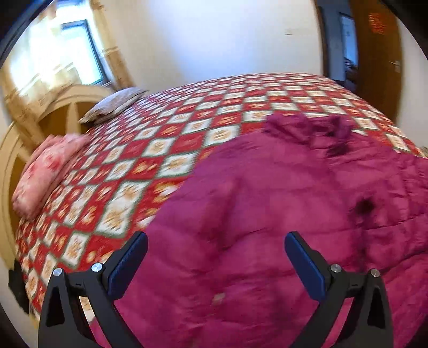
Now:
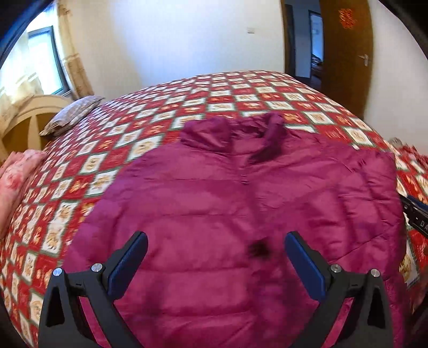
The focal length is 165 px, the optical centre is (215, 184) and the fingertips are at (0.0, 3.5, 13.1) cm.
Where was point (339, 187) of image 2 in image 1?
[394, 179]
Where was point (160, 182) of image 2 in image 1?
[265, 163]
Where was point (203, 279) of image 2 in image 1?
[319, 239]
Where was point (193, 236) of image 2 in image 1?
[305, 206]
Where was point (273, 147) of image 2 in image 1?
[344, 144]
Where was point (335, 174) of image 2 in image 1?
[389, 169]
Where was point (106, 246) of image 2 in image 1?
[220, 220]
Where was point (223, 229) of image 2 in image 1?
[322, 203]
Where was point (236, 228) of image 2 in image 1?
[332, 202]
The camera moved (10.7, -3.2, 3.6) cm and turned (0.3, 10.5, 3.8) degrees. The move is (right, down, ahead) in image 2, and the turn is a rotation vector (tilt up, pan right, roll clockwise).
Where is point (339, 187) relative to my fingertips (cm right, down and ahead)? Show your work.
Same point in image 1: (394, 179)
Lens distortion: too large to triangulate
Depth by eye ≈ 17.6 cm
Right of the camera ≈ 16.6 cm
Down from the camera ≈ 0.4 cm
From the fingertips = (right, down, depth) − fingertips = (16.6, 0.4, 17.6) − (0.0, 3.5, 13.1) = (16.6, -3.1, 4.5) cm
Between the fingers? no
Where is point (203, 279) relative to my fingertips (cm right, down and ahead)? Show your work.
Same point in image 1: (319, 239)
Lens distortion: too large to triangulate
Depth by eye ≈ 13.9 cm
Right of the camera ≈ -1.1 cm
Down from the camera ≈ 9.1 cm
From the fingertips = (right, down, depth) − fingertips = (-1.1, 9.1, 13.9) − (0.0, 3.5, 13.1) = (-1.1, 5.6, 0.8) cm
Between the fingers? no
